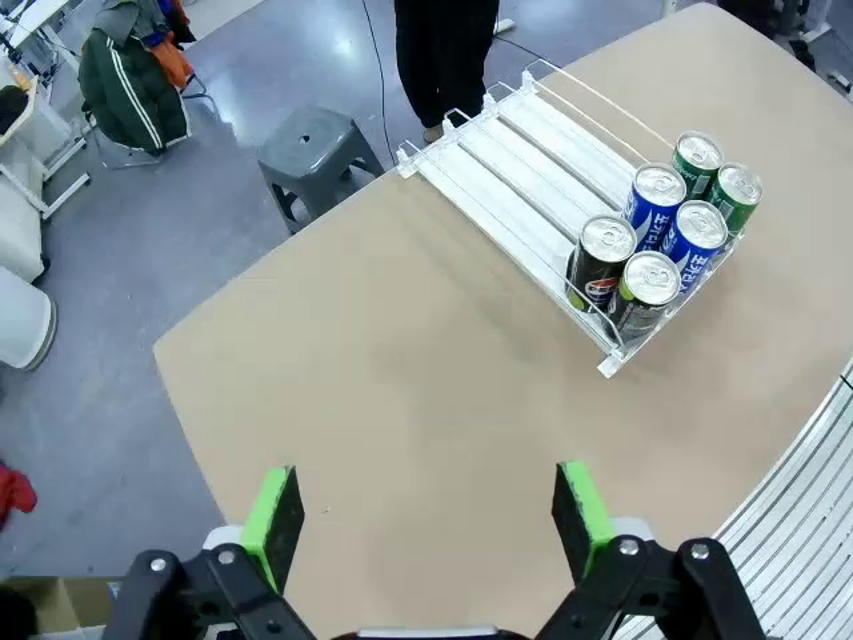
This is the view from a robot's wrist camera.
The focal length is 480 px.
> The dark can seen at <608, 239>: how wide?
5.0cm
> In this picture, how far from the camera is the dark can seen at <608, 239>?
40.8cm
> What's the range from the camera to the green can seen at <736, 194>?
38.2cm
